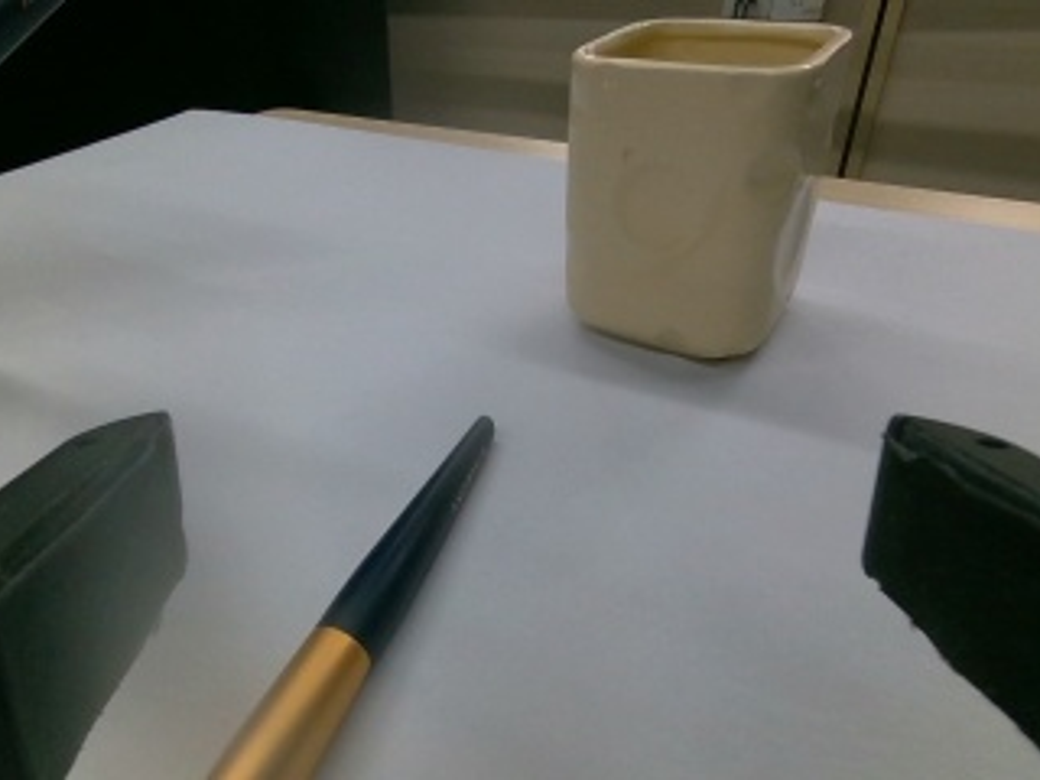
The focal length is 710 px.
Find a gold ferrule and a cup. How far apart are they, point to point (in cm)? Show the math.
Gold ferrule: at (287, 732), depth ~ 14.9 cm
Cup: at (703, 102), depth ~ 22.0 cm
Gap in the image plane ~ 19.8 cm
Depth gap = 22.0 - 14.9 = 7.1 cm
Straight-line distance = sqrt(gap in the image plane**2 + depth gap**2) = sqrt(19.8**2 + 7.1**2) = 21.0 cm
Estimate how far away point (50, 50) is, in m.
0.943
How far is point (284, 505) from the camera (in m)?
0.229
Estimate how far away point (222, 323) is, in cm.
32.9
